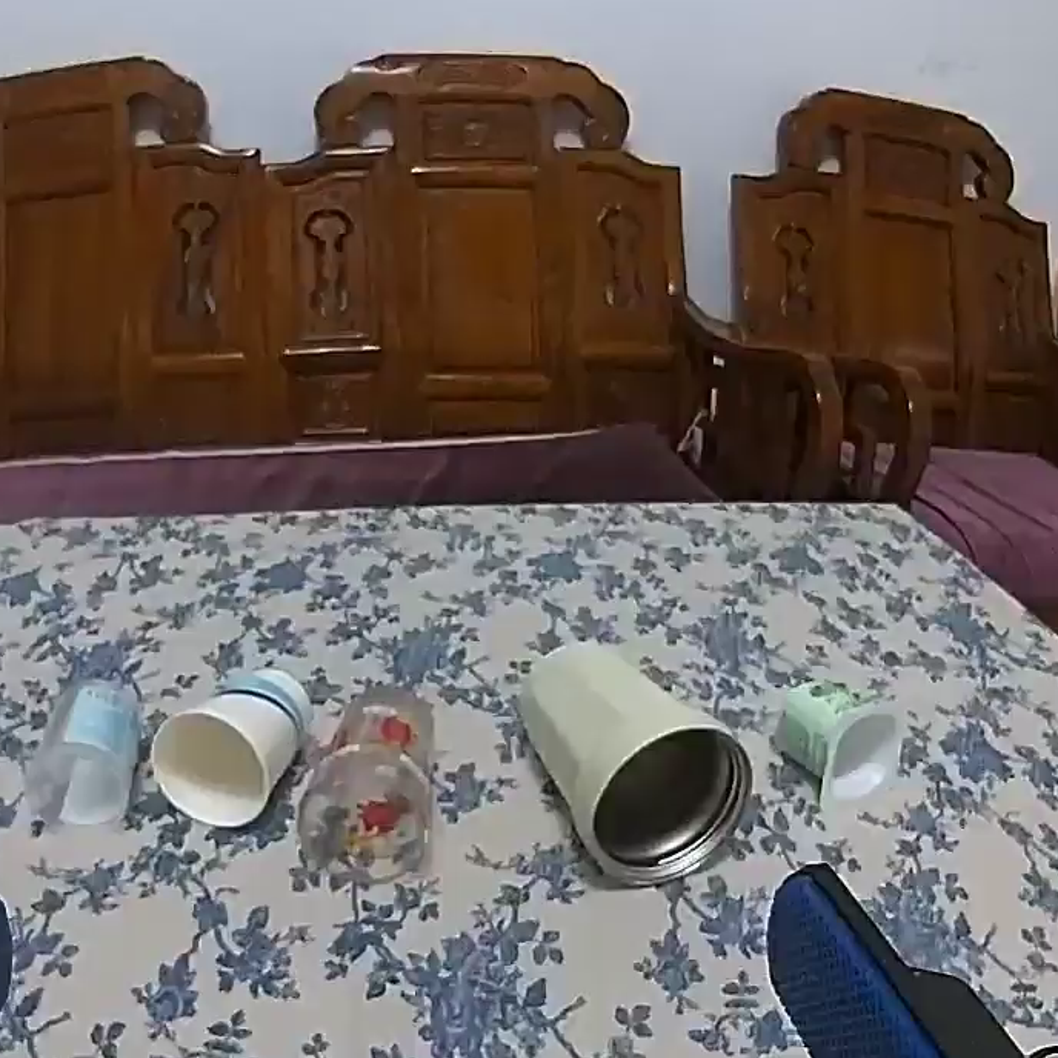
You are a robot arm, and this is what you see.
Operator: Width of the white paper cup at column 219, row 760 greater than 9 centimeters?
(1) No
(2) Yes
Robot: (1) No
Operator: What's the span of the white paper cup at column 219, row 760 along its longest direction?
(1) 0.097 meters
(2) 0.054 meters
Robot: (1) 0.097 meters
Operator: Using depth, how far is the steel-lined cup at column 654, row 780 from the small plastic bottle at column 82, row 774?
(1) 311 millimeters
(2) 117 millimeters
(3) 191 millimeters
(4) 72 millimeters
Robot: (1) 311 millimeters
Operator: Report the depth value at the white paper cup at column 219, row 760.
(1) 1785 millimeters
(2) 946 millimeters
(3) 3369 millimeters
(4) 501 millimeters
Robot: (4) 501 millimeters
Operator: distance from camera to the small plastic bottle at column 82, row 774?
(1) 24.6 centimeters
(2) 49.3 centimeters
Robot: (2) 49.3 centimeters
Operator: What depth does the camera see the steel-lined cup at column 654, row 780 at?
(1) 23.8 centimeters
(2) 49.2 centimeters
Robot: (2) 49.2 centimeters
